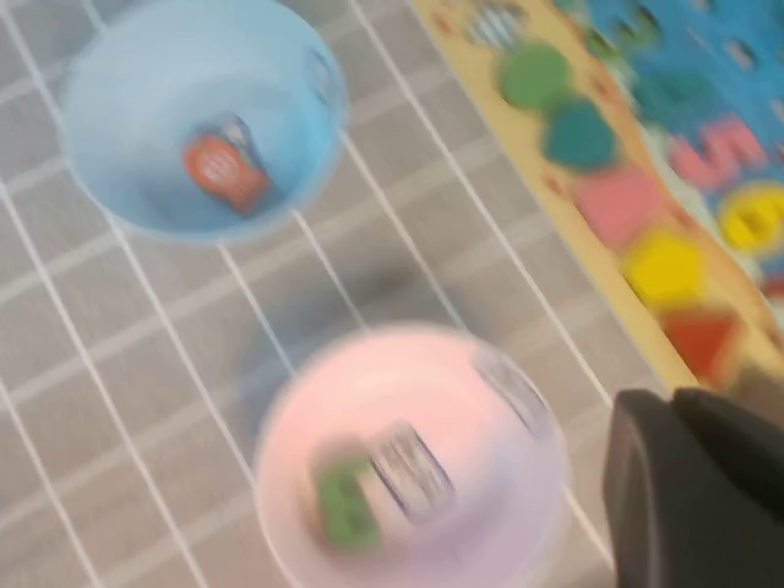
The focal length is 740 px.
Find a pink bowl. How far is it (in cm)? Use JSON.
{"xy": [404, 406], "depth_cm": 33.9}
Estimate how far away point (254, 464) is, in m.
0.328
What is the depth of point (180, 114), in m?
0.367
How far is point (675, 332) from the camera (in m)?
0.344
